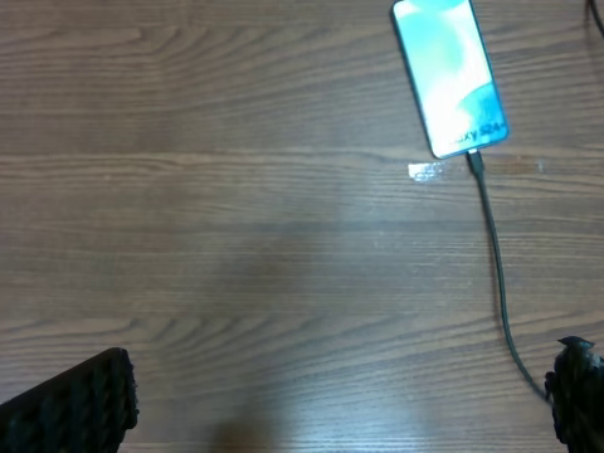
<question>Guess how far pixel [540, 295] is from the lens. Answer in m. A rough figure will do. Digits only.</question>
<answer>0.38</answer>
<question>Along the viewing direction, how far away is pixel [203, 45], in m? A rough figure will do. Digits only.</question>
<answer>0.41</answer>
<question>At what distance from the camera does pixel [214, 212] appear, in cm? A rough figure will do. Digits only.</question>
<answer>40</answer>
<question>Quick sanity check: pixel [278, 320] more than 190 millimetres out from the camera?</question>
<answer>Yes.</answer>
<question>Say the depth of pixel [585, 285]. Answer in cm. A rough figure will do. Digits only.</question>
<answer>38</answer>
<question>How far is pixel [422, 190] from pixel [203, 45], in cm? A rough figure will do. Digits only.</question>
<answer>26</answer>
